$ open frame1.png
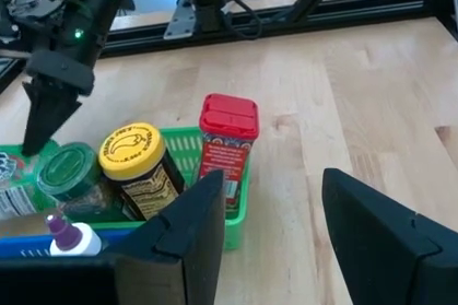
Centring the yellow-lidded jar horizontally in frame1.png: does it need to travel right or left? Right
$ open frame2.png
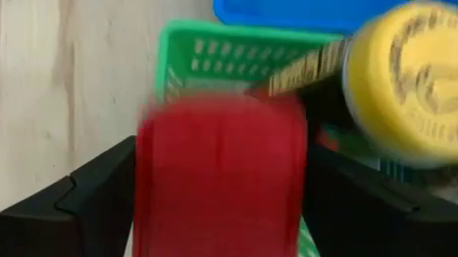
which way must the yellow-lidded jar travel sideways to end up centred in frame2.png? Left
